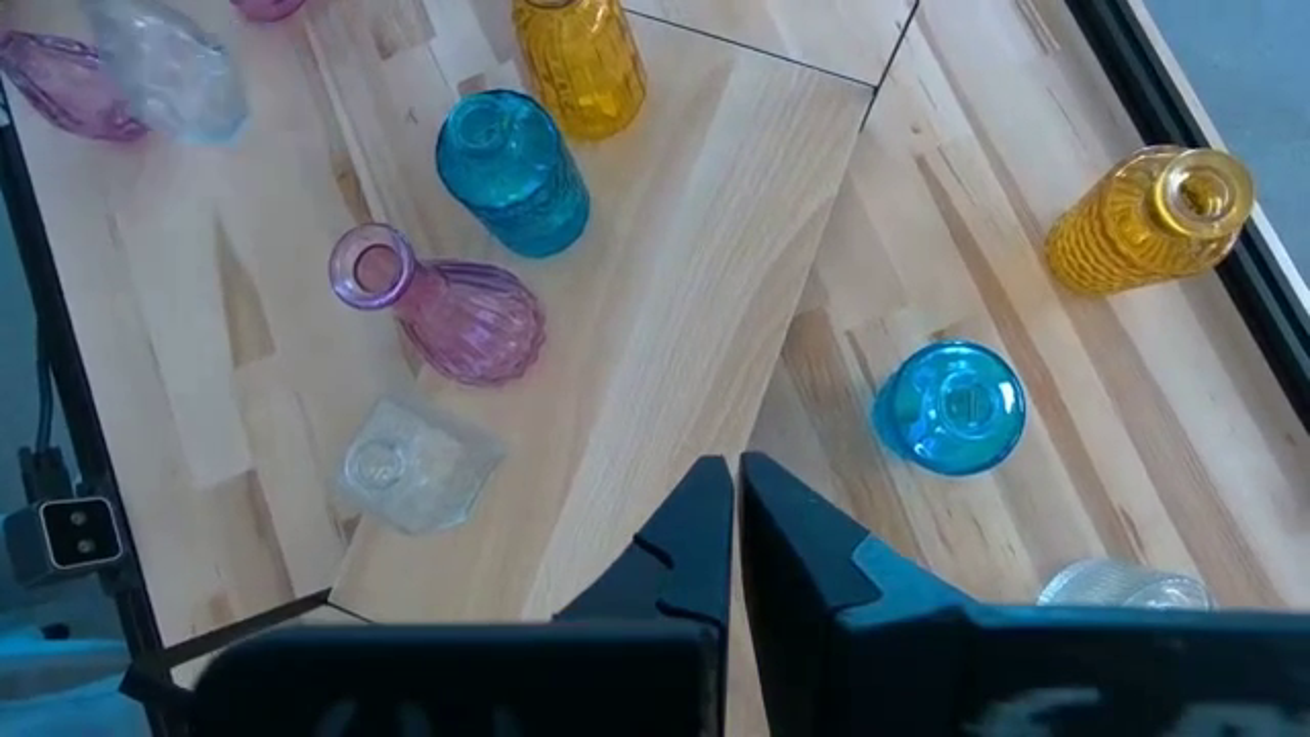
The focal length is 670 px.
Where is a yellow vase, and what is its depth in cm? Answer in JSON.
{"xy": [576, 33], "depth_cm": 32.4}
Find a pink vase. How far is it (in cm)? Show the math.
Location: (465, 308)
Opposite edges: (418, 348), (451, 260)
Apparent span = √((451 - 418)² + (348 - 260)²) = 94 px
Physical span ≈ 4.6 cm
Distance = focal length · physical span / apparent span = 670 · 4.6 / 94 = 32.8 cm
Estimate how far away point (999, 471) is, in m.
0.41
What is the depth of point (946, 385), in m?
0.34
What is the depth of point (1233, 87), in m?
1.28
